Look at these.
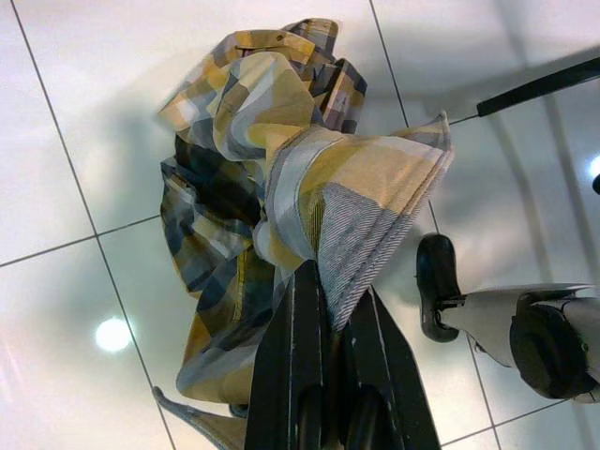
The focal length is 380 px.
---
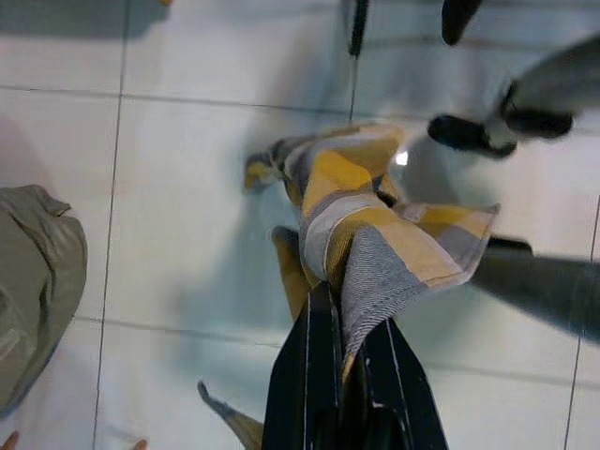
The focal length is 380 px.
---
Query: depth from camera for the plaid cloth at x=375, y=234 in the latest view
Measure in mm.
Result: I'd estimate 96 mm.
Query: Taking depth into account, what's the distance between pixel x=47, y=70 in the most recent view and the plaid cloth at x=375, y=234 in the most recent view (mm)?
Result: About 1142 mm apart.
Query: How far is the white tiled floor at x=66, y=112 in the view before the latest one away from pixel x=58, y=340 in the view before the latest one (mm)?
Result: ~393 mm
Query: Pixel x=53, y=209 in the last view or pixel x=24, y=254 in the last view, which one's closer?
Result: Going with pixel x=24, y=254 in the last view.
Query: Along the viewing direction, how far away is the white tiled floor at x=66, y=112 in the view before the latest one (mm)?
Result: Estimated at 639 mm.
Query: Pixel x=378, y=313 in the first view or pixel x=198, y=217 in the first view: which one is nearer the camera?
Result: Pixel x=378, y=313 in the first view is closer.
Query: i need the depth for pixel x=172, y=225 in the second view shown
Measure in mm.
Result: The camera is 937 mm from pixel x=172, y=225 in the second view shown.
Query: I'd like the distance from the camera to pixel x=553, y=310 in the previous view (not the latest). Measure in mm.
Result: Pixel x=553, y=310 in the previous view (not the latest) sits about 349 mm away.
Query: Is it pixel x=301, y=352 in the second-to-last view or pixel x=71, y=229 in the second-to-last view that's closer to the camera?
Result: That would be pixel x=301, y=352 in the second-to-last view.
